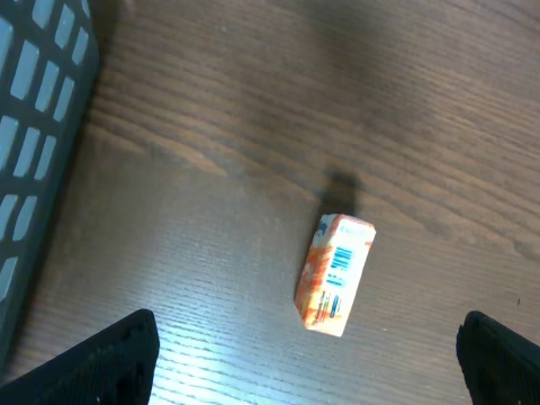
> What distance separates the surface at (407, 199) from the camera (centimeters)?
28.3 centimeters
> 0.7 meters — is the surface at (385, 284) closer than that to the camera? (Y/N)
Y
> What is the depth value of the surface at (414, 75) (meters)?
0.289 meters
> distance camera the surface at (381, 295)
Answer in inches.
11.0 inches
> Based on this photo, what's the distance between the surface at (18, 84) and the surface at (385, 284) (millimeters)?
258 millimeters
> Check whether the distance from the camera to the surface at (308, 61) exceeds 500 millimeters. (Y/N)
N
